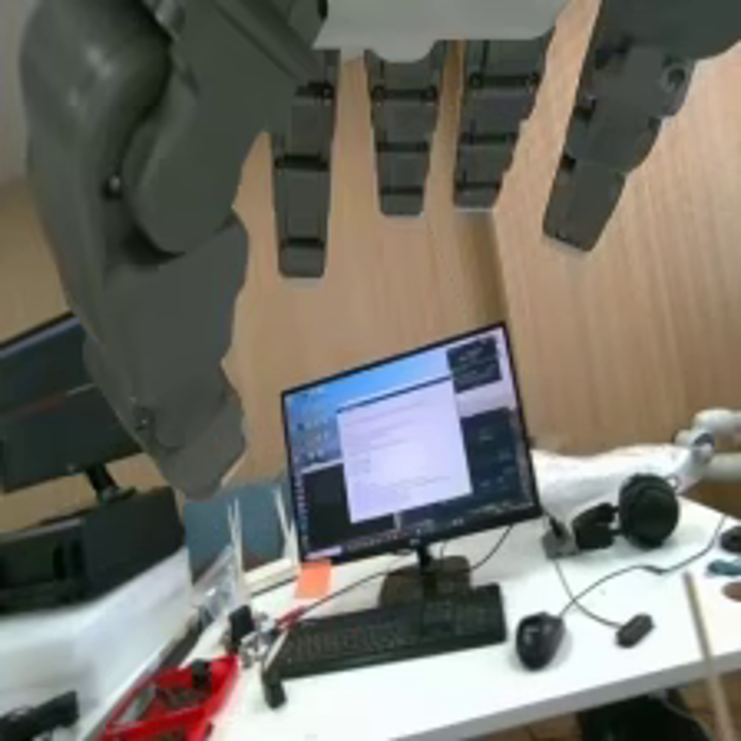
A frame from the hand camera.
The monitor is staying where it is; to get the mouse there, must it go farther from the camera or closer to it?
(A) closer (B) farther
B

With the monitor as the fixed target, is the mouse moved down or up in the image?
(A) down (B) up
B

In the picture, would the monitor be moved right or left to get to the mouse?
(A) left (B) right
B

